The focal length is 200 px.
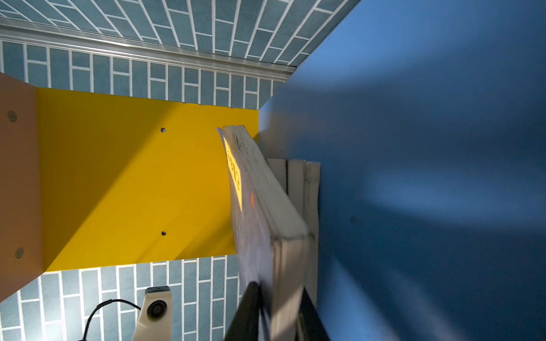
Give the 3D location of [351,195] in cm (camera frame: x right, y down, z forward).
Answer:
(3.8, 1.1, 9.8)

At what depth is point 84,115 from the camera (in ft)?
0.786

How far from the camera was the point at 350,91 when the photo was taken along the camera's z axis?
9.9 centimetres

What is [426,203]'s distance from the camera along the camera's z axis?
0.064 m

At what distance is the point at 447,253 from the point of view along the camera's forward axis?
0.190ft

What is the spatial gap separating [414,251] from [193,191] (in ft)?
0.859

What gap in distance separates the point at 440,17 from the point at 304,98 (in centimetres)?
9.3

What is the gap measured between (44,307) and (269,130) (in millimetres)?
727

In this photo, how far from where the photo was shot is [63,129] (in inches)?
9.20

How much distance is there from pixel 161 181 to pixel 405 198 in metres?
0.274

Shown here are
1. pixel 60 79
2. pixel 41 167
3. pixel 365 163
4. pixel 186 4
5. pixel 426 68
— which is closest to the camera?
pixel 426 68

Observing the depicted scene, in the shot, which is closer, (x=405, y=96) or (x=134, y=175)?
(x=405, y=96)

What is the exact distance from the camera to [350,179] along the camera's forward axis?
99mm

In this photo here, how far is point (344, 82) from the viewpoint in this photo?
104 millimetres

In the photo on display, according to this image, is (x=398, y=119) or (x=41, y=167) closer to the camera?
(x=398, y=119)

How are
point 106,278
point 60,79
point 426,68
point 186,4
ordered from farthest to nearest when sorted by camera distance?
point 106,278
point 60,79
point 186,4
point 426,68

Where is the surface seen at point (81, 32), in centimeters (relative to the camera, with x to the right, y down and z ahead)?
(-42.9, -28.9, 45.9)

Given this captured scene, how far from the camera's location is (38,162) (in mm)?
226

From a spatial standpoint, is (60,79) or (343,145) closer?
(343,145)

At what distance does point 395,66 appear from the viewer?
7.6 centimetres

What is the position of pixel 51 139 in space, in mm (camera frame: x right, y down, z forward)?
(-253, -33, 231)

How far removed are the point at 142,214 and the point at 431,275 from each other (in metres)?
0.296

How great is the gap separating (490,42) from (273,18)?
414mm
